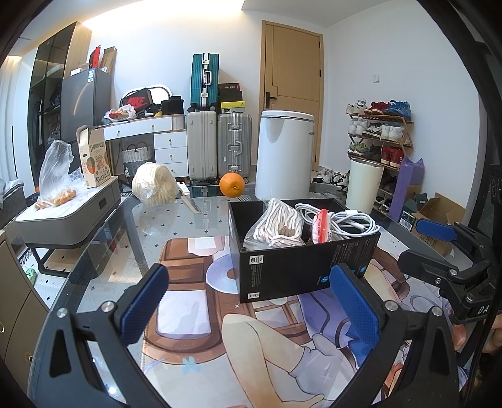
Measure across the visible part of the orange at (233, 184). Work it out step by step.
Physical size ≈ 6.4 cm
Edge pixels: (219, 183), (244, 186)
Apparent size = √((244 − 219)² + (186 − 183)²) = 25 px
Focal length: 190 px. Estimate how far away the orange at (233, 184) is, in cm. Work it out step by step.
Distance from the camera = focal length × physical size / apparent size = 190 × 6.4 / 25 = 48.6 cm
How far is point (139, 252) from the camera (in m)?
0.269
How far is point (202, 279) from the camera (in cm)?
22.8
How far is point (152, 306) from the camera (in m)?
0.075
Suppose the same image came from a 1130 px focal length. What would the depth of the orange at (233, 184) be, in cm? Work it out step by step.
Distance from the camera = focal length × physical size / apparent size = 1130 × 6.4 / 25 = 289.3 cm
